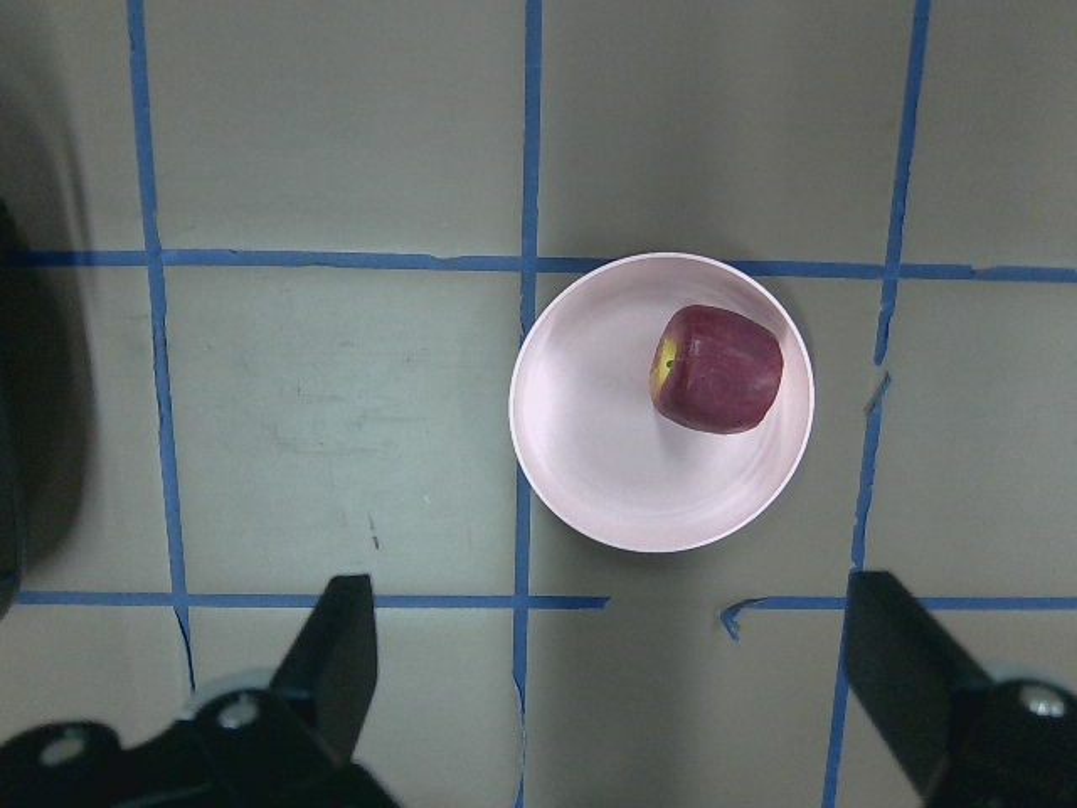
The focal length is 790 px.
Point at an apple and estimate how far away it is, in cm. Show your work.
Pixel: (716, 369)
Endpoints: (655, 355), (777, 386)
Size in the image = sqrt((777 - 655)^2 + (386 - 355)^2) = 126 px
Real size: about 7.7 cm
Depth = focal length * real size / size in the image = 790 * 7.7 / 126 = 48.3 cm
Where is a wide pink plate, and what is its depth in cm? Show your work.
Pixel: (645, 483)
Endpoints: (552, 510), (770, 293)
Size in the image = sqrt((770 - 552)^2 + (510 - 293)^2) = 308 px
Real size: about 19.7 cm
Depth = focal length * real size / size in the image = 790 * 19.7 / 308 = 50.5 cm
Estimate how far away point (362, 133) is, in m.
0.490
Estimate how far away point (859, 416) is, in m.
0.540
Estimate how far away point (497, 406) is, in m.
0.530
